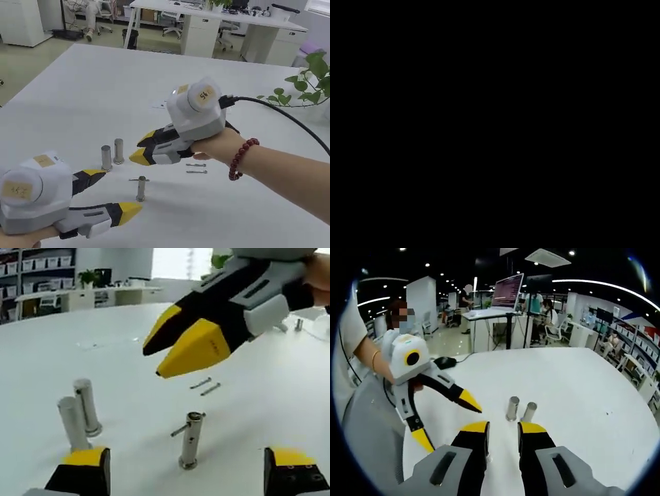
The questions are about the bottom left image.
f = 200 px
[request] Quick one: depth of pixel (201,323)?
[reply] Roughly 12.8 centimeters from the viewpoint.
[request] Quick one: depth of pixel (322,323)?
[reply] Roughly 105.9 centimeters from the viewpoint.
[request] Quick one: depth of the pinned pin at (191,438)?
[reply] Roughly 16.5 centimeters from the viewpoint.
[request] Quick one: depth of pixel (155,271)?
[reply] Roughly 392.5 centimeters from the viewpoint.
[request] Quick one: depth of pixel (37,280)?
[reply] Roughly 370.2 centimeters from the viewpoint.
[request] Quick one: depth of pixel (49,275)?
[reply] Roughly 384.2 centimeters from the viewpoint.
